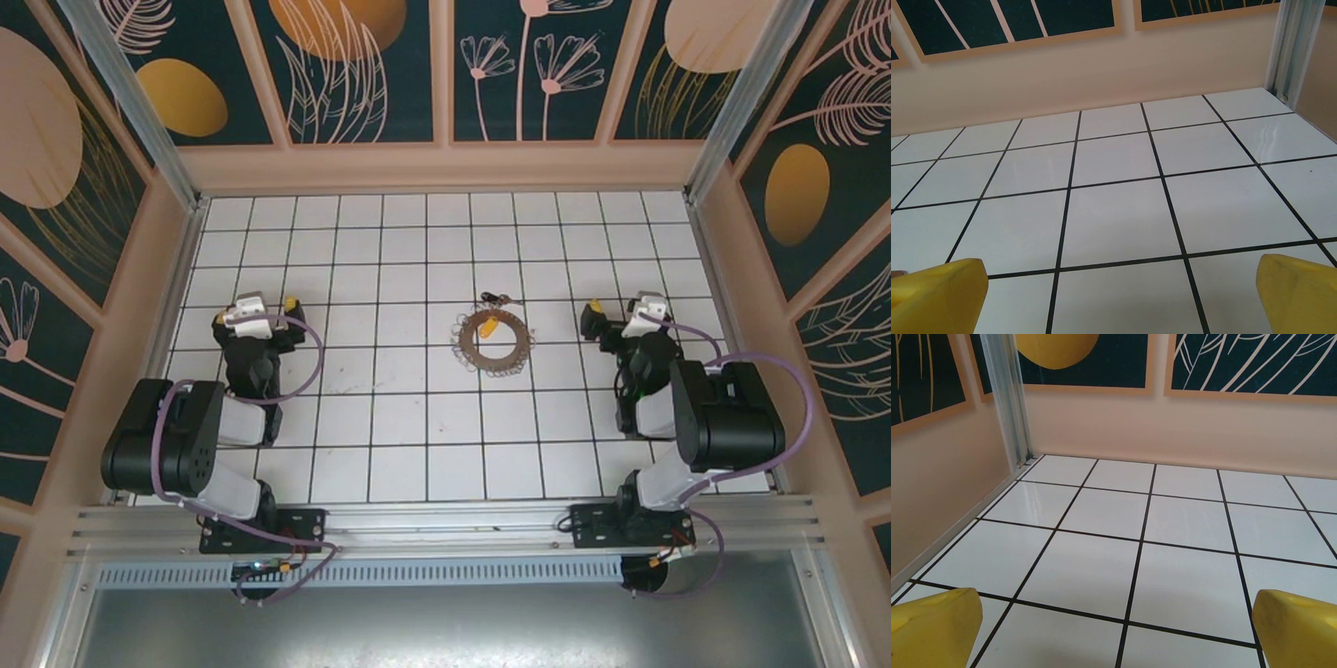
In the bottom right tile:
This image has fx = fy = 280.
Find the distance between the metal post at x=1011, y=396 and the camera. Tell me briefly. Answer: Maybe 48.2 cm.
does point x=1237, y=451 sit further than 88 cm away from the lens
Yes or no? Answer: no
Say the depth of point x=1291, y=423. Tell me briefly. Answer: 42.8 cm from the camera.
